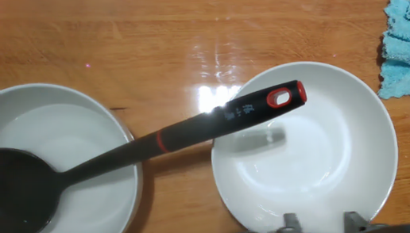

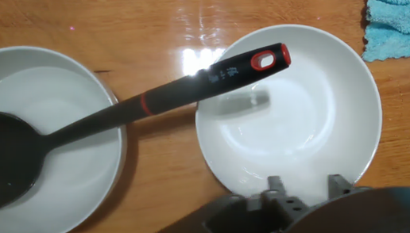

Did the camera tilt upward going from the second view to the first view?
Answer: yes
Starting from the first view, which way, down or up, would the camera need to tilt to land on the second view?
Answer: down
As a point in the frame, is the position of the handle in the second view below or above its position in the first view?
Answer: above
